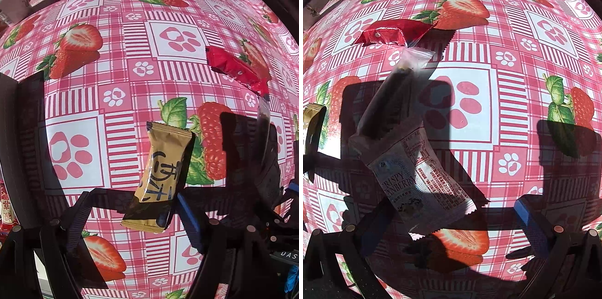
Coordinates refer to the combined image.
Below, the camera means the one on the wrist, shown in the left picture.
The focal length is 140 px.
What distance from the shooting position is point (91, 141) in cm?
11.5

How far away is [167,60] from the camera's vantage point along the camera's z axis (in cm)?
12.5

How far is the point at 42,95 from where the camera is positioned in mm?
108

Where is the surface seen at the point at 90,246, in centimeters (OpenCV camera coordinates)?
(-5.9, 10.3, 11.4)

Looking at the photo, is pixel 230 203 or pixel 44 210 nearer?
pixel 44 210

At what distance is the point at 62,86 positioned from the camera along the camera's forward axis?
11.1 cm

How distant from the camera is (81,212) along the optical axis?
0.088m

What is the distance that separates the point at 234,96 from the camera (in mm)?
133

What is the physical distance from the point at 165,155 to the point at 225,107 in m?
0.089

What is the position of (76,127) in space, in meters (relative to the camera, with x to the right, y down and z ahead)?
(-0.065, -0.021, 0.113)

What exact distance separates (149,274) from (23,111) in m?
0.242

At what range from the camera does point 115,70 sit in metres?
0.118

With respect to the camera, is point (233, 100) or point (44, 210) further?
point (233, 100)

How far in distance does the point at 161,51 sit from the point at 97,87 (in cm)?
7.7

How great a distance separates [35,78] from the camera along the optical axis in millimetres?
106

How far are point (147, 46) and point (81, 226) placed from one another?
0.178 metres
